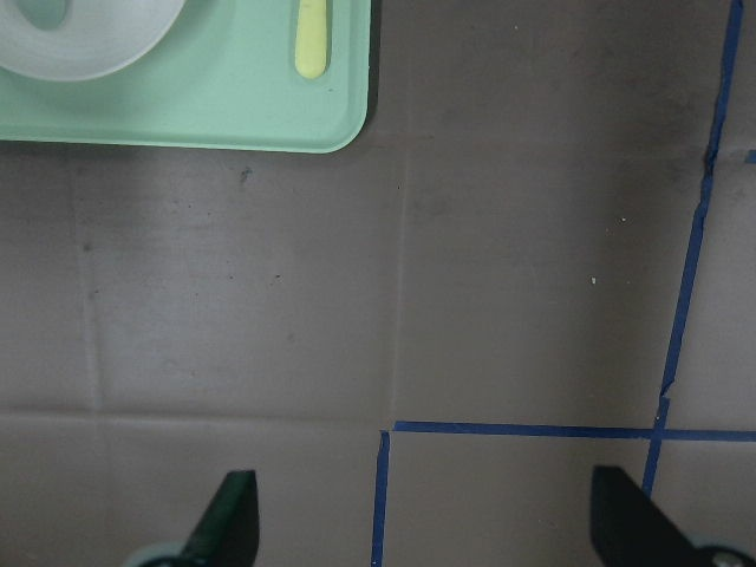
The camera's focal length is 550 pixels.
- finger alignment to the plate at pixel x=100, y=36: 0.212 m to the left / 0.207 m up
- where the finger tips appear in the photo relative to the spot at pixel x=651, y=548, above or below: above
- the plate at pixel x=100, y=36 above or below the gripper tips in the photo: above
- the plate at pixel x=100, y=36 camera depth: 0.390 m
